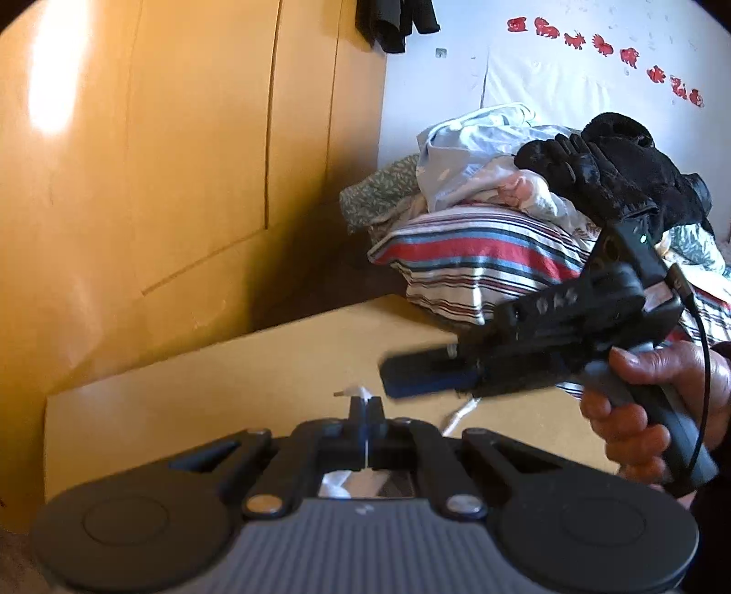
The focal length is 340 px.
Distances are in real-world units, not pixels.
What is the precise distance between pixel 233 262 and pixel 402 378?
678 millimetres

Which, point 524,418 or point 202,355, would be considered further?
point 202,355

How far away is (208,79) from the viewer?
1.529 feet

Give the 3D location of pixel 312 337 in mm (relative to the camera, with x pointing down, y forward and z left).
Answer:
(26, 542, 84)

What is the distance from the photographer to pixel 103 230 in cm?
37.1

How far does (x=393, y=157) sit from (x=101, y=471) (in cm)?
196.3

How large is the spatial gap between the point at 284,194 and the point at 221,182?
0.953ft

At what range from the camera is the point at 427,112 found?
1654mm

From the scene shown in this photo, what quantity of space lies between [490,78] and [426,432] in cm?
207.7

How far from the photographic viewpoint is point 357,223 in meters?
1.095

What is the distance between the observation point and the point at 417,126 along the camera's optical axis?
1704 mm

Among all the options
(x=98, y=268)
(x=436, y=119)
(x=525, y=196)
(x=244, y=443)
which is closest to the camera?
(x=244, y=443)

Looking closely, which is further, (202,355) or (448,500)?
(202,355)

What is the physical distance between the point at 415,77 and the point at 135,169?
176.6cm

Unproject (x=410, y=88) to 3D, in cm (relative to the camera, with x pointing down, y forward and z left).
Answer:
(-133.0, 160.6, -25.5)

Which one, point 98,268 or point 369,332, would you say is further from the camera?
point 369,332

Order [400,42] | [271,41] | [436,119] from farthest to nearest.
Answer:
1. [436,119]
2. [400,42]
3. [271,41]

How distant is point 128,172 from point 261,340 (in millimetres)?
344

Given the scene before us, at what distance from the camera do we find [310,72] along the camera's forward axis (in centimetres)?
80.7

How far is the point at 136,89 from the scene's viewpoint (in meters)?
0.340

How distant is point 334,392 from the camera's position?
0.428 meters

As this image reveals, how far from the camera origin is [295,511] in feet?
0.201

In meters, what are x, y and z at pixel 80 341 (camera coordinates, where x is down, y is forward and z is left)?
(0.028, 0.366, 0.411)
